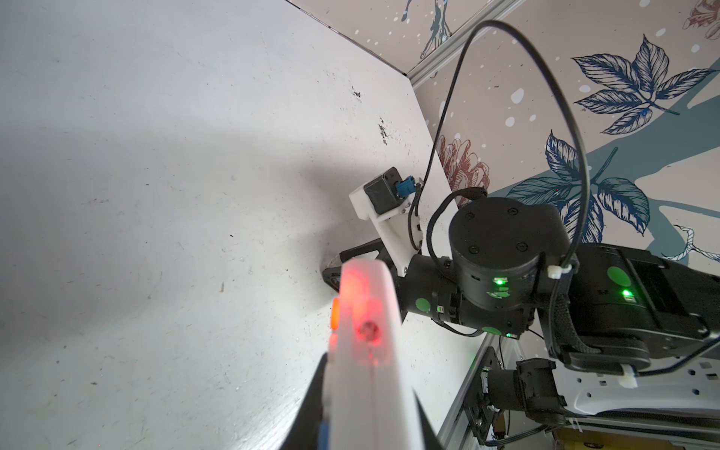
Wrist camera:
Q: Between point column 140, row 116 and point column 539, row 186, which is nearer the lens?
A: point column 140, row 116
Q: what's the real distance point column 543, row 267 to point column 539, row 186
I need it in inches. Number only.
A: 25.0
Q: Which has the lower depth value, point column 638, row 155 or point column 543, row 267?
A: point column 543, row 267
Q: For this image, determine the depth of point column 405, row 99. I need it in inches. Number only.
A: 28.3
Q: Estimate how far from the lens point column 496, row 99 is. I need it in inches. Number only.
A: 27.7
